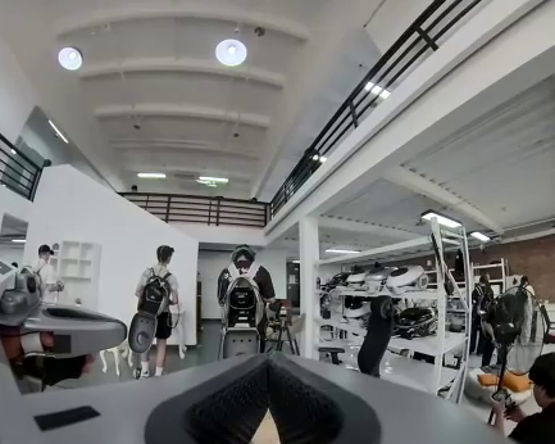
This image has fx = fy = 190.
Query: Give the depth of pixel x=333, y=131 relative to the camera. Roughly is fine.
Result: It's 2.84 m away.
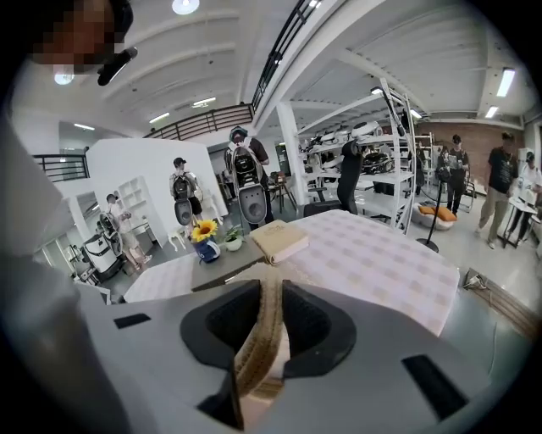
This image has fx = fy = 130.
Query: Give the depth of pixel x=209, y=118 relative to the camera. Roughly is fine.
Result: It's 3.56 m away.
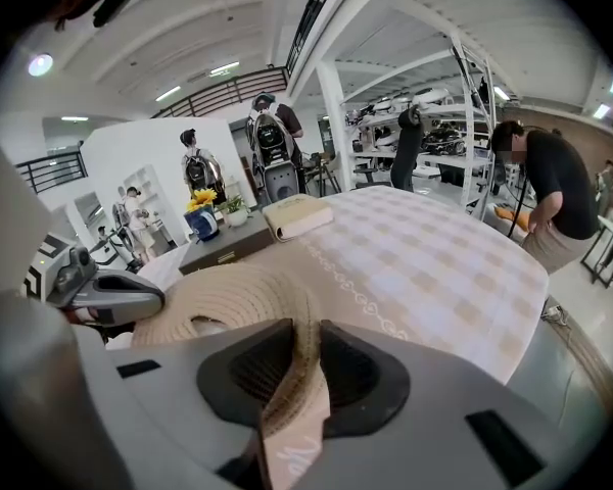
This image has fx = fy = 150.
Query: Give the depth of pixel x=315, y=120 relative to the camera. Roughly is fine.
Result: It's 4.55 m away.
